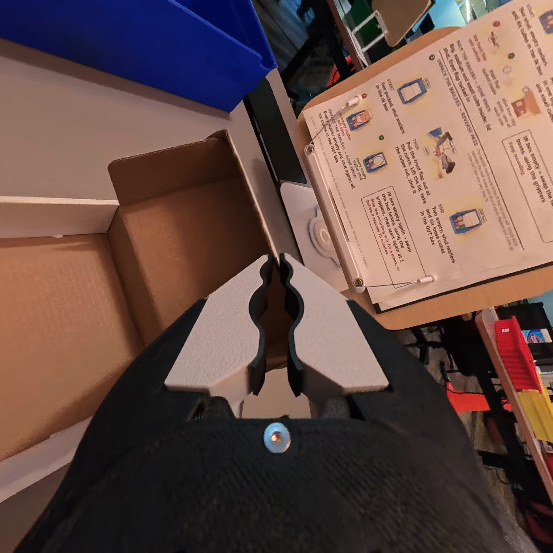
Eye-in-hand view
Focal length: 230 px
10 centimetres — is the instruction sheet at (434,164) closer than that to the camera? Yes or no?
No.

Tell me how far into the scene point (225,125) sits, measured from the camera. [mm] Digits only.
375

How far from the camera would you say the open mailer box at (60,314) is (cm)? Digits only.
17.8

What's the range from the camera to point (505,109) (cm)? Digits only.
26.6

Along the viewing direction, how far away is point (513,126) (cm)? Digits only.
26.4

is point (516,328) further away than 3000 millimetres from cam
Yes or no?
No.

